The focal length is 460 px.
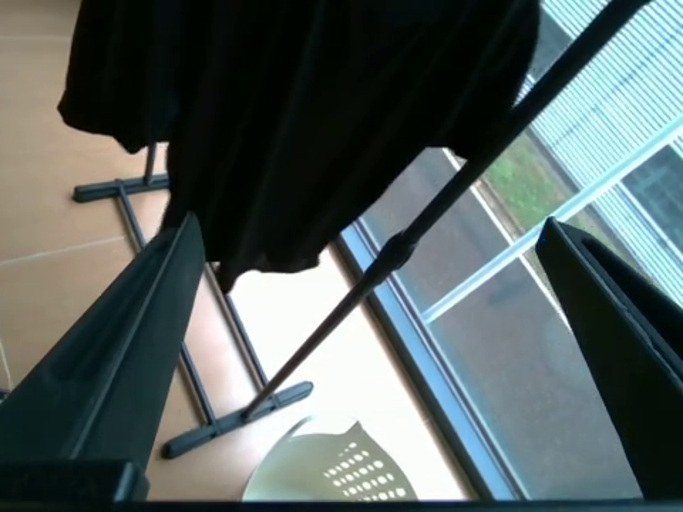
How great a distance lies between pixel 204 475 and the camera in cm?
101.3

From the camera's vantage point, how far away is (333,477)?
1036 millimetres

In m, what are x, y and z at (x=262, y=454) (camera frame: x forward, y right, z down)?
(1.084, -0.190, 0.473)

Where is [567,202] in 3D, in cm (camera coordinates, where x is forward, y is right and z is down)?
(102.0, 49.8, -11.8)

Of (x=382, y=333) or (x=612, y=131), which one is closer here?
(x=612, y=131)

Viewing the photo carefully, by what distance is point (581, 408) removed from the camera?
3.884ft

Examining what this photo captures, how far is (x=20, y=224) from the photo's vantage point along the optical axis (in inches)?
44.02

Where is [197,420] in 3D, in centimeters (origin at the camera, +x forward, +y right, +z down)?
(106.5, -34.0, 38.5)

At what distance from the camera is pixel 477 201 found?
1.210 meters

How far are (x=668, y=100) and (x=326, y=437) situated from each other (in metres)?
0.884

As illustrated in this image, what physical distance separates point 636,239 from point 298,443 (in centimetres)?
79.5

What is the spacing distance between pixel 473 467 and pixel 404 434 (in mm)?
210

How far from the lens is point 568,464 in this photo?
1266mm

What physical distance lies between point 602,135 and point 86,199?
1.254 metres

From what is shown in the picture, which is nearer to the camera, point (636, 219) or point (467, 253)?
point (636, 219)

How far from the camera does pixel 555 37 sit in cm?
90.9

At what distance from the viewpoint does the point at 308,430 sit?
0.869m

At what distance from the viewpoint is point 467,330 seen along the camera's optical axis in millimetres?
1395

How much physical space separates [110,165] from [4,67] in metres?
0.441

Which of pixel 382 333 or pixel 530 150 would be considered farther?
pixel 382 333

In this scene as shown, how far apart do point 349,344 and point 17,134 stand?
1.083 m
